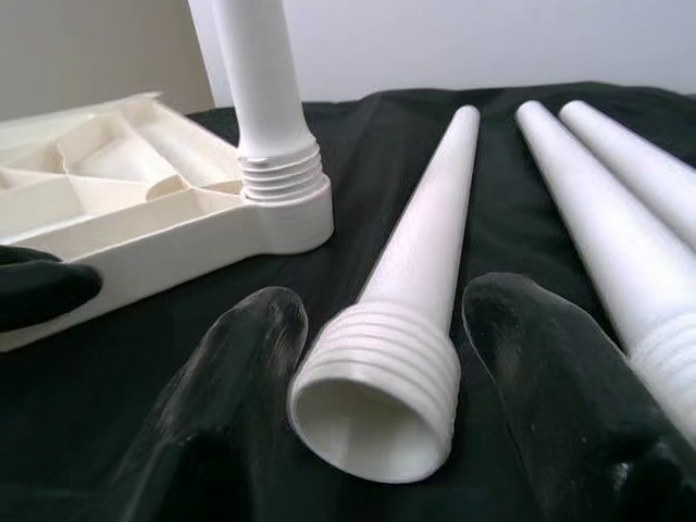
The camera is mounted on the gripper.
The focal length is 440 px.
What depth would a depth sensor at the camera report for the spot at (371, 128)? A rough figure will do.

About 17 inches.

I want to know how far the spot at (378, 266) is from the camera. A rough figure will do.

About 7 inches.

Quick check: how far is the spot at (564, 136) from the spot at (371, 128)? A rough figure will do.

About 7 inches.

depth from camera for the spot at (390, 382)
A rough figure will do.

About 4 inches.

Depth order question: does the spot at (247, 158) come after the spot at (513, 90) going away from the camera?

No.

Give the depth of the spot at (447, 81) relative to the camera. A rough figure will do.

About 22 inches.

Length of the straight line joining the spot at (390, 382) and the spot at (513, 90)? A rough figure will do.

About 20 inches.

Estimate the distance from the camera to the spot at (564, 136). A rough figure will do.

About 12 inches.

